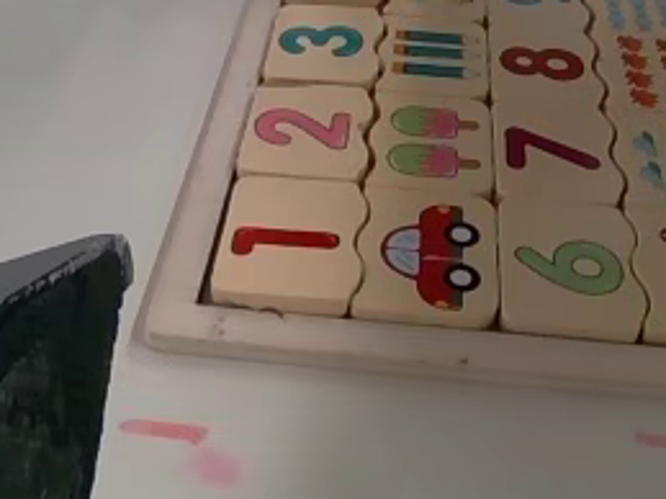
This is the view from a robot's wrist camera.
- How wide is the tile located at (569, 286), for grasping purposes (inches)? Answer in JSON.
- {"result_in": 1.1}
